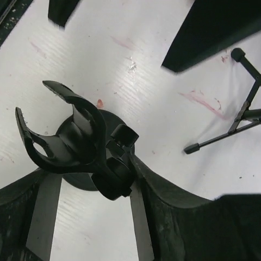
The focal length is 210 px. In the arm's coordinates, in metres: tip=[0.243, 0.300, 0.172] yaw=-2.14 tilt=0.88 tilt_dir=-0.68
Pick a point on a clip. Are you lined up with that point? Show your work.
Clip: at (63, 141)
Where the gripper would land if lowered straight down: (94, 159)
Offset right in the image ~ -0.019 m
Offset up in the image ~ 0.014 m
Image right, in the arm's axes = (cos(yaw), sin(yaw)) = (cos(-2.14), sin(-2.14)) = (-0.539, -0.842)
Image up, in the arm's axes = (-sin(yaw), cos(yaw)) = (0.842, -0.539)
Move = offset right * image right + offset up * image up = -0.019 * (-0.539, -0.842) + 0.014 * (0.842, -0.539) = (0.022, 0.008) m
Goal = tip + move = (0.243, 0.300) + (0.022, 0.008) = (0.265, 0.308) m
Distance to move = sqrt(0.022**2 + 0.008**2) = 0.023 m
Lined up (within 0.02 m)? 0.023 >= 0.02, so no
